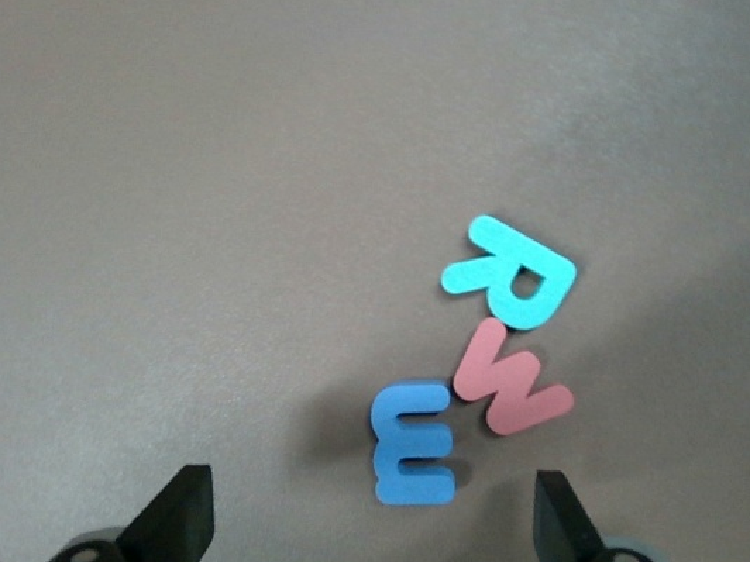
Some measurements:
How far off is the blue lowercase m-like letter at pixel x=402, y=485 from the hand's fingertips? [centimetres] A rough figure will do. Digits only.
=> 1
